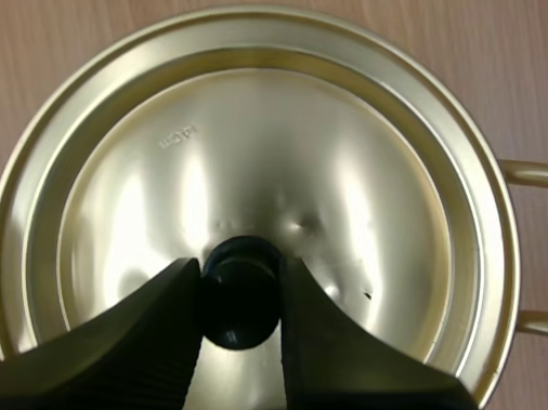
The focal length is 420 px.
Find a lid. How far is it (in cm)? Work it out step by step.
Pixel: (274, 123)
Opposite edges: (6, 168), (512, 218)
Span in the image = sqrt((512 - 6)**2 + (218 - 168)**2) = 508 px
Real span ~ 16.5 cm
Distance = focal length * real span / span in the image = 420 * 16.5 / 508 = 13.6 cm
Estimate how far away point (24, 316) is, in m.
0.14
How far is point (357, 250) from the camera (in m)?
0.15
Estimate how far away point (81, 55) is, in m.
0.20
